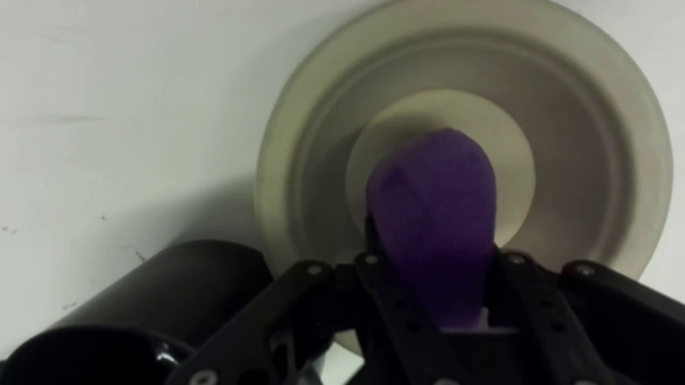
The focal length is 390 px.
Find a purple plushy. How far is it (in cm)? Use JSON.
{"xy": [442, 193], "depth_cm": 13.3}
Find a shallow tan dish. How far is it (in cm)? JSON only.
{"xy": [644, 160], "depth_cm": 14.4}
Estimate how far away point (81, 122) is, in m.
0.196
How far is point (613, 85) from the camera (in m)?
0.143
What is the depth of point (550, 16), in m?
0.142
